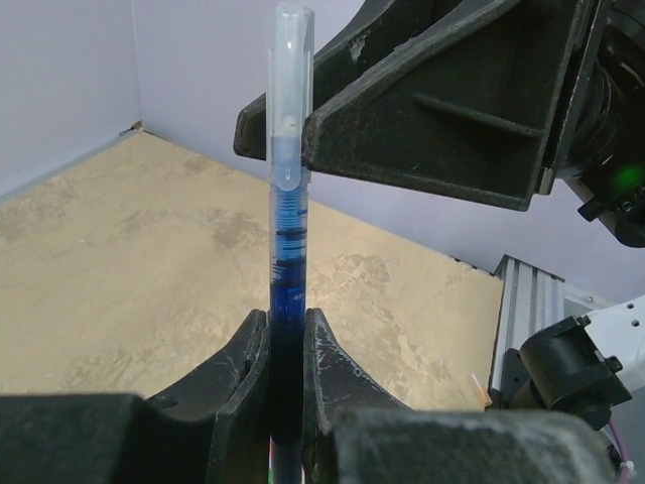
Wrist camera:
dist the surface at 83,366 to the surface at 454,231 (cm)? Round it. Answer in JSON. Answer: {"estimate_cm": 57}
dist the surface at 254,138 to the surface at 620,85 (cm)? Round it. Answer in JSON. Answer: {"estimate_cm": 19}
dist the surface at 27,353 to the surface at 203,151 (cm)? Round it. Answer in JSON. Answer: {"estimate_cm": 50}
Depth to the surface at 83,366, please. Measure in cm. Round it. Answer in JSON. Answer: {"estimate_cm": 45}
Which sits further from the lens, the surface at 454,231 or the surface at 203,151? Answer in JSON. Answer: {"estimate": "surface at 203,151"}
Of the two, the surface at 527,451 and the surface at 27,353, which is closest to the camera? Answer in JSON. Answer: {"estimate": "surface at 527,451"}
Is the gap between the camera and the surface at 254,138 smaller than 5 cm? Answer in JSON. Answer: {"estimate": false}
